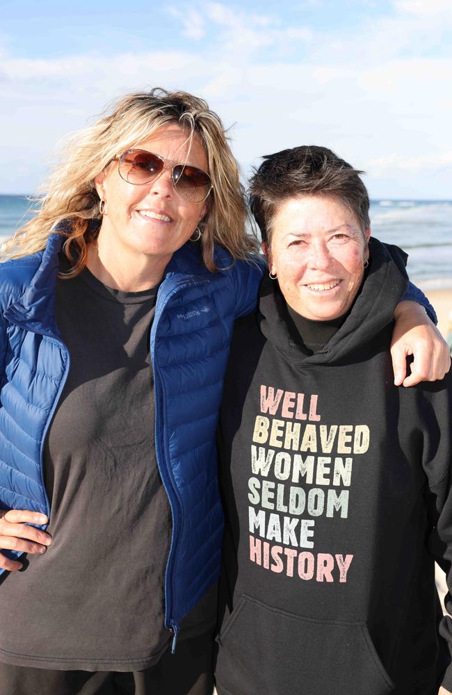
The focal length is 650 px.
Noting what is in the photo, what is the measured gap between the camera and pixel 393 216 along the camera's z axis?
34969 mm

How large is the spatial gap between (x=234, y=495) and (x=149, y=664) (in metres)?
0.67

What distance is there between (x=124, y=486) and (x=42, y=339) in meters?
0.58

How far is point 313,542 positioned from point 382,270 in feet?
3.22

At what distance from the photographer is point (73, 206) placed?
260 centimetres

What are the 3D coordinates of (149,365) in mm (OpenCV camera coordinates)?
(-269, 65, 2297)

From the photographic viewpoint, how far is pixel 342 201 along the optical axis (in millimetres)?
2225

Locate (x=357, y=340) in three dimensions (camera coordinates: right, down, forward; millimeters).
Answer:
(444, -25, 2201)

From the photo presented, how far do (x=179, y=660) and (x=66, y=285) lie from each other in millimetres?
1511

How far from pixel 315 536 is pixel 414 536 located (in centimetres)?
38

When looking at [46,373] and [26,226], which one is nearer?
[46,373]

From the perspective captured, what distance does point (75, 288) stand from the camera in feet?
7.66

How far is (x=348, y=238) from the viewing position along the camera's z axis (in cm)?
224

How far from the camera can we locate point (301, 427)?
7.30 feet

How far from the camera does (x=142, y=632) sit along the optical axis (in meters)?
2.30

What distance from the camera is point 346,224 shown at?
2229 millimetres

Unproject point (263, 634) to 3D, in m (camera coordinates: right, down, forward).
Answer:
(0.13, 1.00, 2.27)

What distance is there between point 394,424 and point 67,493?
1125mm

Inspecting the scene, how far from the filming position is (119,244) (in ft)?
7.82
